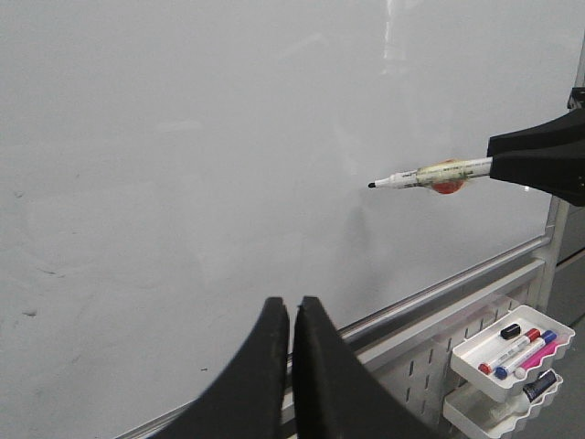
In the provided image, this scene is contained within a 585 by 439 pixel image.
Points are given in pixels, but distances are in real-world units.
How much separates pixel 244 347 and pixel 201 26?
249 millimetres

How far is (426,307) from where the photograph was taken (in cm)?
55.9

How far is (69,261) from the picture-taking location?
0.909 feet

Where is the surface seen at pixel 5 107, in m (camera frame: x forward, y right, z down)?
(0.236, -0.150, -0.049)

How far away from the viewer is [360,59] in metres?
0.377

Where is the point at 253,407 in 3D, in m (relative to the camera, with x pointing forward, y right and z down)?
(0.067, -0.006, 0.031)

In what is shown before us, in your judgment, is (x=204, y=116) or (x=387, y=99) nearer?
(x=204, y=116)

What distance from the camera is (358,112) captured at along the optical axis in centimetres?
39.2

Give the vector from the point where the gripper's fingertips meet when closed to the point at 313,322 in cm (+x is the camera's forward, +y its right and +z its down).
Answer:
(-1.9, 0.5, -0.7)

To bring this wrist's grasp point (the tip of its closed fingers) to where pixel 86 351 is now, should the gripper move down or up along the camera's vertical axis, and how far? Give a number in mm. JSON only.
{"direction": "down", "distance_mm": 65}

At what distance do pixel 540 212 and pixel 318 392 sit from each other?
706 mm

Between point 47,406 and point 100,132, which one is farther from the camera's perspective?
point 47,406

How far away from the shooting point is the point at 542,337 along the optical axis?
0.685m

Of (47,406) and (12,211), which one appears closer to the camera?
(12,211)

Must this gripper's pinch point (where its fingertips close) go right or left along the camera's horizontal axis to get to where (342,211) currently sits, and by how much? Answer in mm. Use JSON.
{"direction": "right", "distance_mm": 45}

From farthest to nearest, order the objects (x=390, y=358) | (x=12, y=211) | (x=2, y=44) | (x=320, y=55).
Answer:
(x=390, y=358) > (x=320, y=55) > (x=12, y=211) > (x=2, y=44)

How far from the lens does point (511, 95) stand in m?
0.535

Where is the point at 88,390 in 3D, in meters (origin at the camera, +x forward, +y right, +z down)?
(0.306, -0.138, 0.127)

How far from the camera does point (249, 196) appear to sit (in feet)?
1.128

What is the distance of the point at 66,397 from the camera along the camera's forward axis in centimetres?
29.9

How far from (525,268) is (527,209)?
0.373 feet

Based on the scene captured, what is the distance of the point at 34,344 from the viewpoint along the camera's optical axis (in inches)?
10.93

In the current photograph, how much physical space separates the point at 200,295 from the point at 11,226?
0.136m

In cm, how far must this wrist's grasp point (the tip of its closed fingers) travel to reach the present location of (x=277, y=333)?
2.6

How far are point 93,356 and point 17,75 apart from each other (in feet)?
0.594

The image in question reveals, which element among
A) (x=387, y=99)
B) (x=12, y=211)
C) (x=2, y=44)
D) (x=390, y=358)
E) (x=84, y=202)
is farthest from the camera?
(x=390, y=358)

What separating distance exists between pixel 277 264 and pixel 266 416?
0.315 metres
